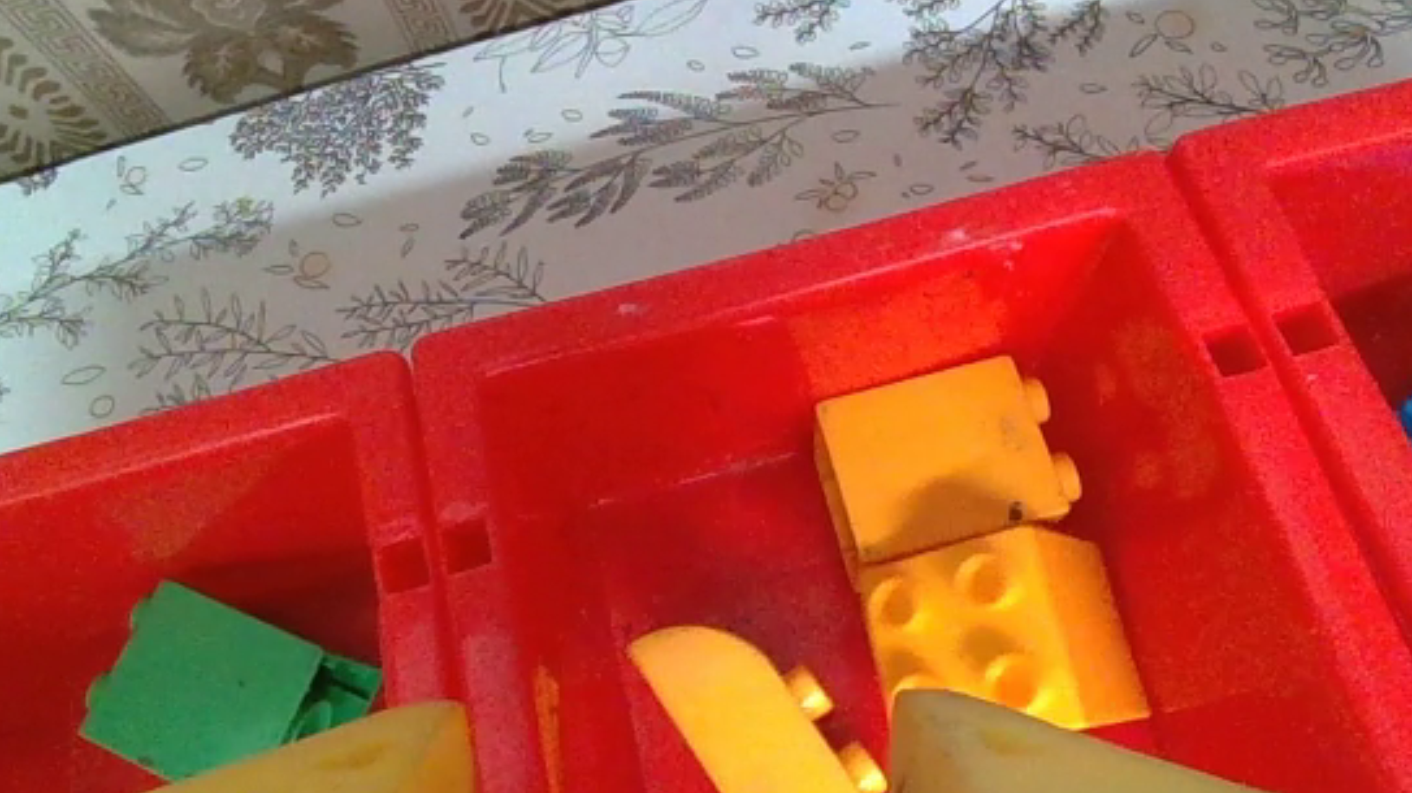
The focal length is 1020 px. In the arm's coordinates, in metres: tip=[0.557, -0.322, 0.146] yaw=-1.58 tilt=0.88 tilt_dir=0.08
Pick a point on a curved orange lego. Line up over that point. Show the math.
Curved orange lego: pixel (771, 791)
Going straight down, the gripper lands at: (731, 784)
Gap right in the image ≈ 0.006 m
Gap up in the image ≈ -0.002 m
Image right, in the arm's axes = (cos(yaw), sin(yaw)) = (cos(-1.58), sin(-1.58)) = (-0.009, -1.000)
Image up, in the arm's axes = (-sin(yaw), cos(yaw)) = (1.000, -0.009)
Move = gap right * image right + gap up * image up = 0.006 * (-0.009, -1.000) + (-0.002) * (1.000, -0.009) = (-0.002, -0.006) m
Goal = tip + move = (0.557, -0.322) + (-0.002, -0.006) = (0.555, -0.328) m
Length of the move = sqrt((-0.002)^2 + (-0.006)^2) = 0.006 m
Lined up before moving (within 0.02 m)? 0.006 < 0.02, so yes
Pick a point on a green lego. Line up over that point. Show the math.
Green lego: pixel (206, 679)
Going straight down, the gripper lands at: (731, 784)
Gap right in the image ≈ -0.097 m
Gap up in the image ≈ 0.019 m
Image right, in the arm's axes = (cos(yaw), sin(yaw)) = (cos(-1.58), sin(-1.58)) = (-0.009, -1.000)
Image up, in the arm's axes = (-sin(yaw), cos(yaw)) = (1.000, -0.009)
Move = gap right * image right + gap up * image up = -0.097 * (-0.009, -1.000) + 0.019 * (1.000, -0.009) = (0.020, 0.097) m
Goal = tip + move = (0.557, -0.322) + (0.020, 0.097) = (0.577, -0.225) m
Length of the move = sqrt(0.020^2 + 0.097^2) = 0.099 m
Lined up before moving (within 0.02 m)? 0.099 >= 0.02, so no
